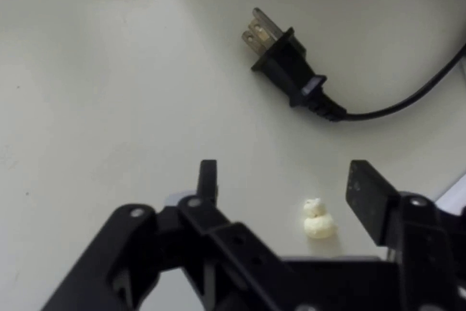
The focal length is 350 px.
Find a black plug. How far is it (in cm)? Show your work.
Pixel: (280, 50)
Endpoints: (252, 20), (317, 113)
Apparent span = sqrt((317 - 252)^2 + (113 - 20)^2) = 113 px
Actual span ≈ 6.3 cm
Distance = focal length * actual span / apparent span = 350 * 6.3 / 113 = 19.5 cm
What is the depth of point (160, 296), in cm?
18.5
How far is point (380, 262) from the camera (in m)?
0.095
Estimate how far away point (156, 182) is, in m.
0.193
